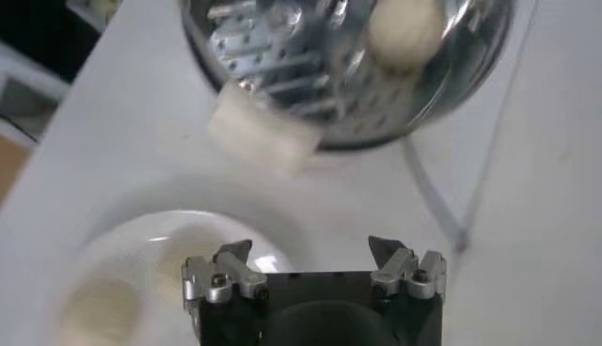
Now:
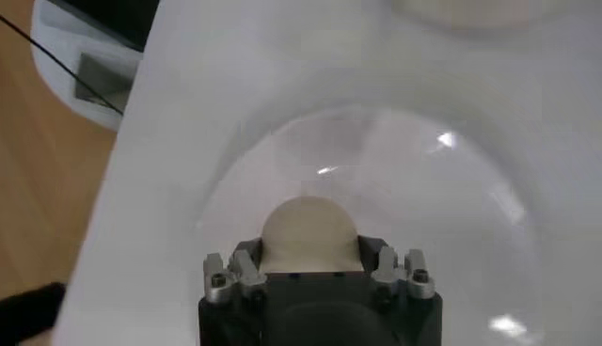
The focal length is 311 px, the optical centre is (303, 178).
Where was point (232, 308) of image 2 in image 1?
on the gripper
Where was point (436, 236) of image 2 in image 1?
hidden
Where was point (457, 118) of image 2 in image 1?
[277, 221]
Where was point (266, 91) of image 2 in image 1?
[137, 183]
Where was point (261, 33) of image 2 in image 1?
[140, 139]
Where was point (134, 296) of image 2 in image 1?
out of view
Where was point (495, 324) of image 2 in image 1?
out of view
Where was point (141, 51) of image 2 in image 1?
[73, 85]
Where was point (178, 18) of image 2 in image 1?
[76, 117]
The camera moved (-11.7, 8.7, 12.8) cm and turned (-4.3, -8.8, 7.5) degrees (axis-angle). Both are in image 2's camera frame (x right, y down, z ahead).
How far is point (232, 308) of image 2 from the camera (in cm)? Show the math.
Match in image 1: it moves with the camera, so can't triangulate
Depth by eye ≈ 13.5 cm
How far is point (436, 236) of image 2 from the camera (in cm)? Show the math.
Match in image 1: hidden, so can't triangulate
Depth by eye ≈ 29.7 cm
